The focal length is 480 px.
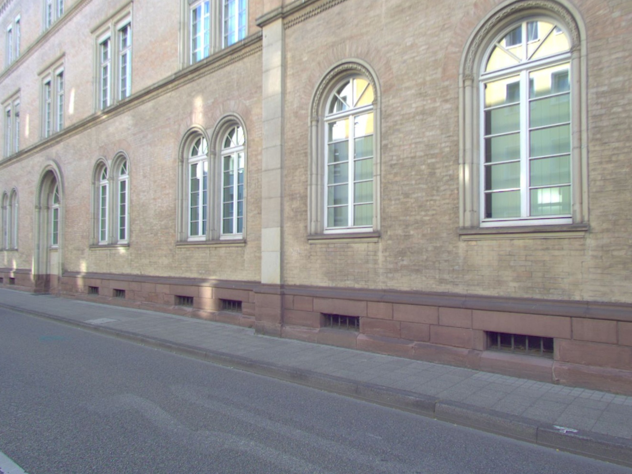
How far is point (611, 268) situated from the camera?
532 centimetres

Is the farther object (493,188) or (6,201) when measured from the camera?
(6,201)

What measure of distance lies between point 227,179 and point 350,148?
4156mm

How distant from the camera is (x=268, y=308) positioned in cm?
882

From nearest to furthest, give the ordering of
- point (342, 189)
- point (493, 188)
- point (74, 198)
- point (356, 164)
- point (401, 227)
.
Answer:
1. point (493, 188)
2. point (401, 227)
3. point (356, 164)
4. point (342, 189)
5. point (74, 198)

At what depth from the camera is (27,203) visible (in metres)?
20.2

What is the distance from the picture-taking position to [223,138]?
1110 cm

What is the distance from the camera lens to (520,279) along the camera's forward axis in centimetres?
595

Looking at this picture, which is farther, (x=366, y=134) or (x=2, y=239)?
(x=2, y=239)

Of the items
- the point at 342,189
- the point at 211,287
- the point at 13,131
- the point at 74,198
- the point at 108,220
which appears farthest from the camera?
the point at 13,131

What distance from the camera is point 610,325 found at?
5.26m

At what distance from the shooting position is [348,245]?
7780 millimetres

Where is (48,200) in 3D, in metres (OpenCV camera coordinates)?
(-10.97, -1.44, 19.42)

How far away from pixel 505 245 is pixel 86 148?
1454 centimetres

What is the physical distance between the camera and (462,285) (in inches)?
255

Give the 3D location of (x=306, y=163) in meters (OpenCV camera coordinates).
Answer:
(-0.17, -1.27, 8.50)

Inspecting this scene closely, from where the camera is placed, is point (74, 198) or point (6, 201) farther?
point (6, 201)

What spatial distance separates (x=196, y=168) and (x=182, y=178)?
1.64 feet

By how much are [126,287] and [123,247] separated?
3.83 feet

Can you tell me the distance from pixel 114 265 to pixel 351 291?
934cm

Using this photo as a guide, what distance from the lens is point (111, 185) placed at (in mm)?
14678

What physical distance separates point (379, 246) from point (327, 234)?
3.54 ft

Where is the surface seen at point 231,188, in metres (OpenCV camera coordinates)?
(-2.05, -1.12, 11.47)
